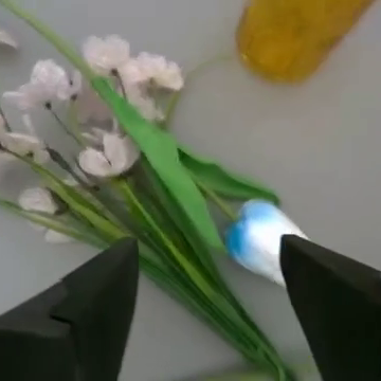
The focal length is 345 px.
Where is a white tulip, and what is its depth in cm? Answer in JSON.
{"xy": [261, 239], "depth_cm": 17.3}
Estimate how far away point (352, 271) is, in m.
0.07
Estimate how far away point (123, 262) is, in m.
0.09
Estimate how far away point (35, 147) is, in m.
0.18
